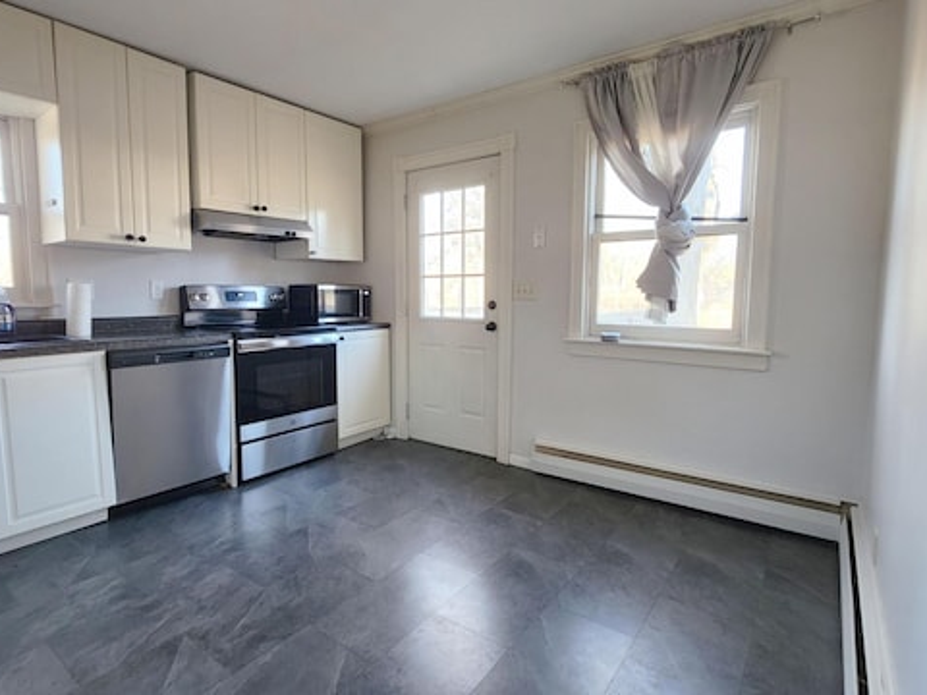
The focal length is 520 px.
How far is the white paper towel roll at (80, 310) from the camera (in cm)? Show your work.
Opposite edges: (79, 281), (78, 339)
True size ≈ 30.1 cm
Apparent size = sqrt((79 - 78)^2 + (339 - 281)^2) = 58 px
Depth = focal length * true size / apparent size = 520 * 30.1 / 58 = 269.9 cm
